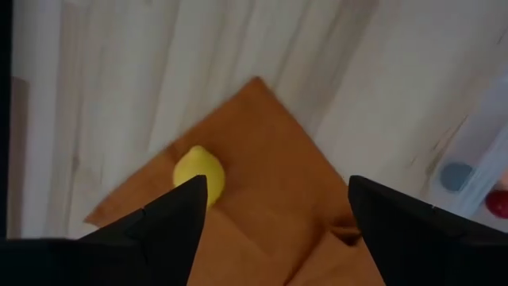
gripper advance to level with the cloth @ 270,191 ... 119 mm
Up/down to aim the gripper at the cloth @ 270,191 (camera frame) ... Down
